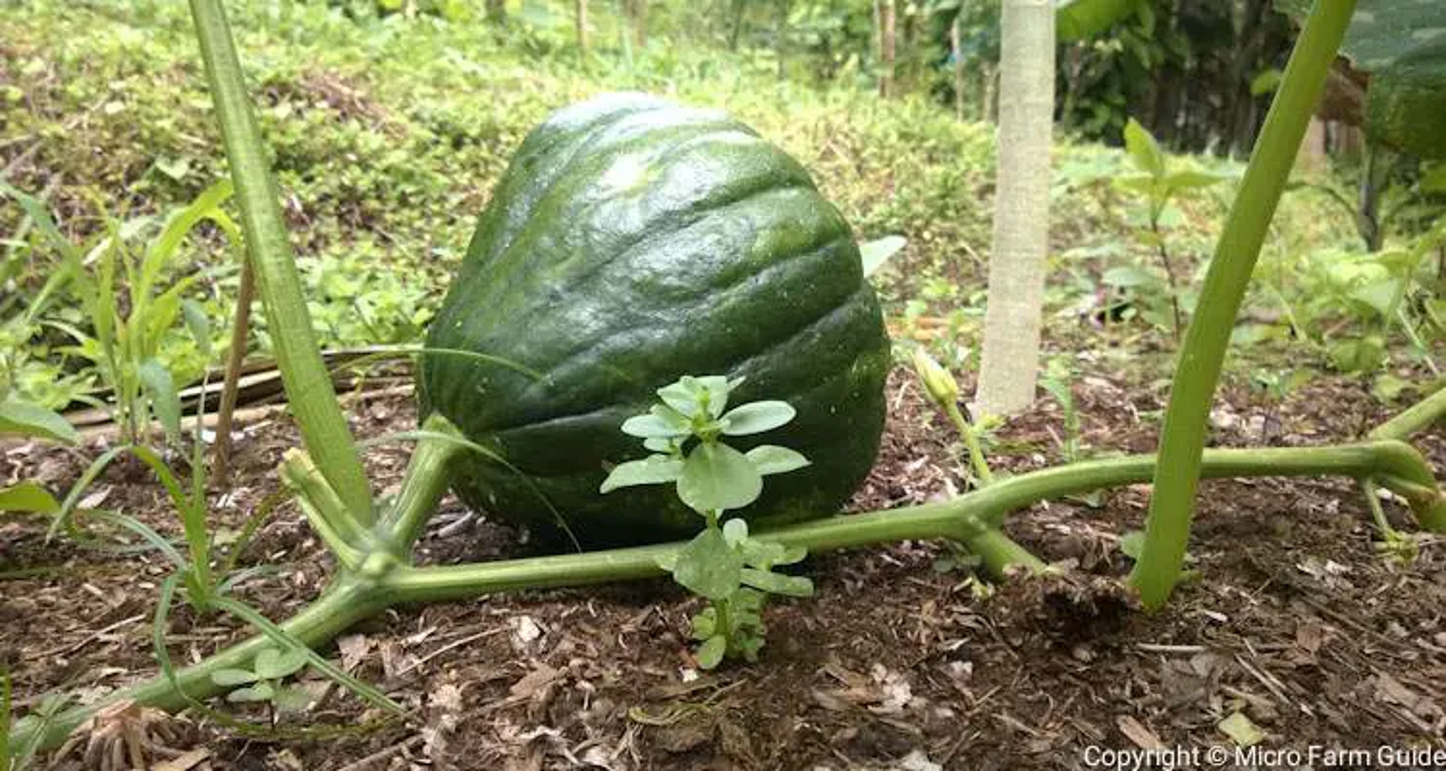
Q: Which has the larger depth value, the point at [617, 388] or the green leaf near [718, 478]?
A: the point at [617, 388]
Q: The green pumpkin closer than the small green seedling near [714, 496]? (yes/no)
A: no
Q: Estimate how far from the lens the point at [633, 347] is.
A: 67.9 centimeters
